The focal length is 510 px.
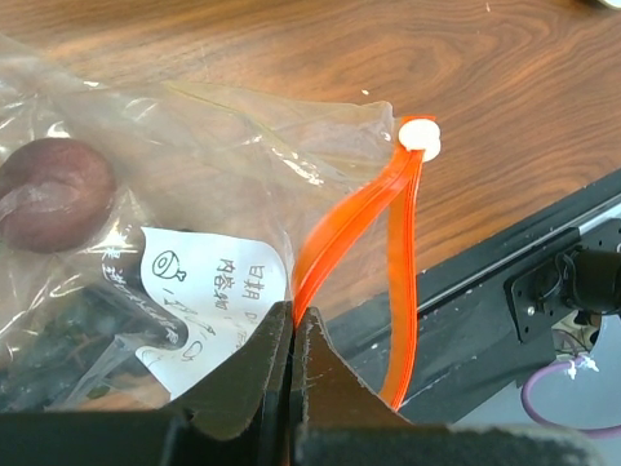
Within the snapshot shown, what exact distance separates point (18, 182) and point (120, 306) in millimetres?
90

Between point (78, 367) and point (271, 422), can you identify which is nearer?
point (271, 422)

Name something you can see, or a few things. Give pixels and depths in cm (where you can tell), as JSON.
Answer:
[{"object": "round dark-purple fruit", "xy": [49, 191], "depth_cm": 25.9}, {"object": "zipper", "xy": [349, 221]}, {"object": "white paper label", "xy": [213, 285]}]

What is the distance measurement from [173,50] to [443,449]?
0.332 meters

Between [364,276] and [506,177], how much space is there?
187 mm

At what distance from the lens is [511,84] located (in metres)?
0.477

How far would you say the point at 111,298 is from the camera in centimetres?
30.3

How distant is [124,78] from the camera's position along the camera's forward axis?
31.0cm

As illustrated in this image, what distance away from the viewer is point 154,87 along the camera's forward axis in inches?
12.54

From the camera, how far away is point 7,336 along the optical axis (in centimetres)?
28.6

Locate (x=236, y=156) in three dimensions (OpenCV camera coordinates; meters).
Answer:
(-0.050, -0.052, 0.343)

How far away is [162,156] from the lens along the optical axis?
0.320m

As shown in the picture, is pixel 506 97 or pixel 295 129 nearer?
pixel 295 129

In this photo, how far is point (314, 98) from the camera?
1.230ft

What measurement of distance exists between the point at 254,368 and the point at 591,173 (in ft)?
1.871

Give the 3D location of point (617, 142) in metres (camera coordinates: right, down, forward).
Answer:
(0.361, -0.106, 0.575)

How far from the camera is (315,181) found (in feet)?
1.206

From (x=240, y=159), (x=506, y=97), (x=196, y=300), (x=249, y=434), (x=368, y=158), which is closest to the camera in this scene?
(x=249, y=434)
